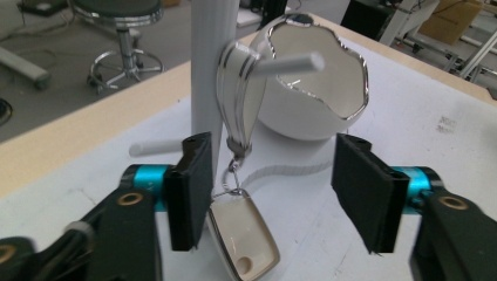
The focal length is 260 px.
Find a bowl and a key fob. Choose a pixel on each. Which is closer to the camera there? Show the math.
Bowl: at (317, 87), depth: about 30.2 cm
Key fob: at (243, 237), depth: about 19.4 cm
Compare the depths: 19.4 < 30.2
Closer: key fob
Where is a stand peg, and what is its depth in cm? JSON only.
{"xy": [291, 63], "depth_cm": 9.9}
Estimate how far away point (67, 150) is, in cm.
25.8
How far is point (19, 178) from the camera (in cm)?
23.1
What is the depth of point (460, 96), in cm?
44.7
